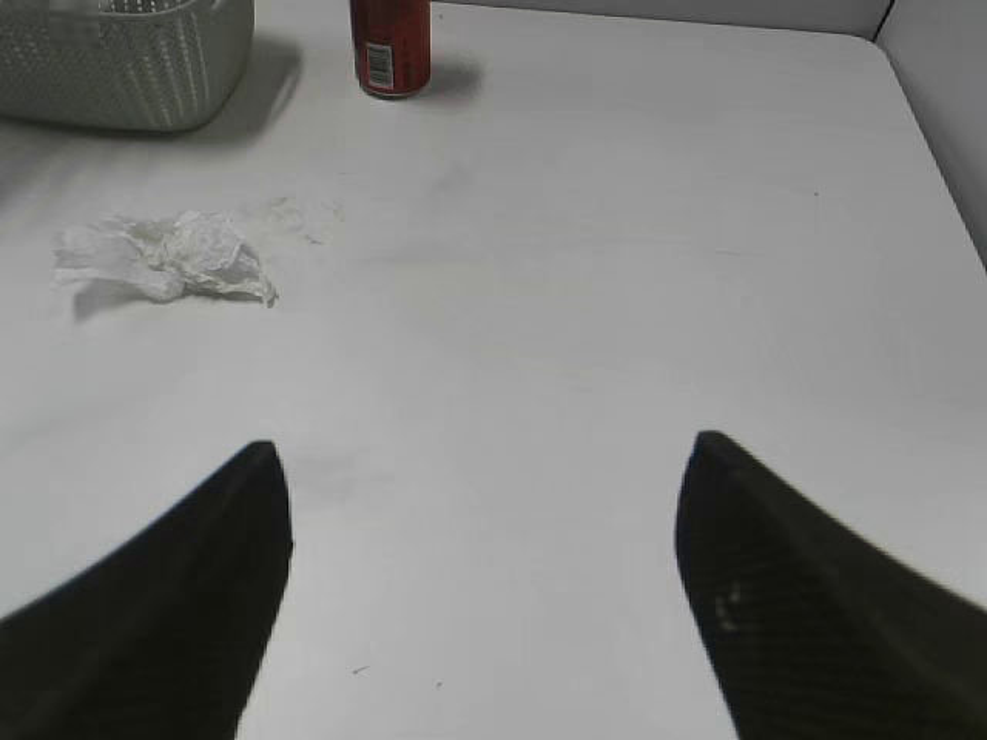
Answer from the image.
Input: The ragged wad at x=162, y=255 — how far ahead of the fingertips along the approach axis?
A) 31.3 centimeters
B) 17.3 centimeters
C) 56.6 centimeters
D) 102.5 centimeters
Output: A
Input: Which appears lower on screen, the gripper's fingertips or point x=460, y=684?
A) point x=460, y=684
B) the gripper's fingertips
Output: A
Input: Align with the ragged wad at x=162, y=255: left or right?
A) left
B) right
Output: A
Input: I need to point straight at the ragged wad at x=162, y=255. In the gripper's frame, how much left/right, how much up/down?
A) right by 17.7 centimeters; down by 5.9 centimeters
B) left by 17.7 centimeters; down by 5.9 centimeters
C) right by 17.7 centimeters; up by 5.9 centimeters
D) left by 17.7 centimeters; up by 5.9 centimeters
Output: B
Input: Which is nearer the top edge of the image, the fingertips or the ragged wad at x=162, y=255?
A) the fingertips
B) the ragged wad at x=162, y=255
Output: B
